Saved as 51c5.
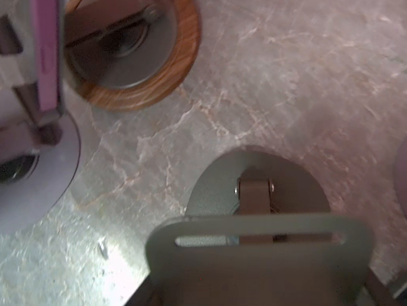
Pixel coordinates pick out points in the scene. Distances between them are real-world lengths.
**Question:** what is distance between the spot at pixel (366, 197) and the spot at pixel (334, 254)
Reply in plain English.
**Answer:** The estimated distance from the spot at pixel (334, 254) to the spot at pixel (366, 197) is 0.096 meters.

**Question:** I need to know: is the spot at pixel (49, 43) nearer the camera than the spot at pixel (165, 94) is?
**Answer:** yes

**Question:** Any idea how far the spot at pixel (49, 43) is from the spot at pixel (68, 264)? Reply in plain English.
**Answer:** The straight-line distance between the spot at pixel (49, 43) and the spot at pixel (68, 264) is 0.124 meters.

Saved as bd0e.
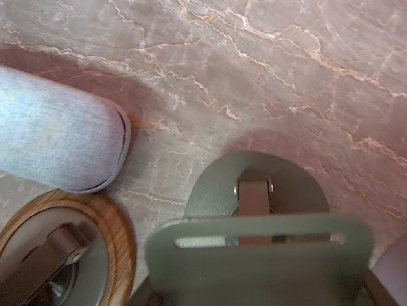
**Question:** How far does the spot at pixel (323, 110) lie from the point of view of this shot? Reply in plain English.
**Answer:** The camera's distance to the spot at pixel (323, 110) comes out to 0.167 meters.

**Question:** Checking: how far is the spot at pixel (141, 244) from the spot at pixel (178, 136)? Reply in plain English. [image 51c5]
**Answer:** A string stretched from the spot at pixel (141, 244) to the spot at pixel (178, 136) would measure 0.062 meters.

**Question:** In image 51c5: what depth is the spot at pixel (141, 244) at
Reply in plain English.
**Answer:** Relative to the camera, the spot at pixel (141, 244) sits at a depth of 0.173 meters.

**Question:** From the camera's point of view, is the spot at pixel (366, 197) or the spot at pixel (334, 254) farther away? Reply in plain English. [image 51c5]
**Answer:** Of the two, the spot at pixel (334, 254) and the spot at pixel (366, 197), the farther is the spot at pixel (366, 197).

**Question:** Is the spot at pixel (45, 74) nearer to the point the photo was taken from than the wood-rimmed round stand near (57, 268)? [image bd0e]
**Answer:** no

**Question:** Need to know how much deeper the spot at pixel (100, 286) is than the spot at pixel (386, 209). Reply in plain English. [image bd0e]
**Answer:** The front-to-back separation from the spot at pixel (386, 209) back to the spot at pixel (100, 286) is 0.030 meters.

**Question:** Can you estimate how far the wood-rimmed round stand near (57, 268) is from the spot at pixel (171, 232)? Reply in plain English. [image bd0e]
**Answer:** In the real scene, the spot at pixel (171, 232) and the wood-rimmed round stand near (57, 268) are separated by 0.129 meters, point to point.

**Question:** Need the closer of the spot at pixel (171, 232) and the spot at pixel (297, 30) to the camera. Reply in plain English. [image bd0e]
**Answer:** Of the spot at pixel (171, 232) and the spot at pixel (297, 30), nearest the camera position is the spot at pixel (171, 232).

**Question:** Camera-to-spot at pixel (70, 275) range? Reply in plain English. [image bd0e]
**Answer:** Seen from the camera, the spot at pixel (70, 275) lies at a depth of 0.182 meters.

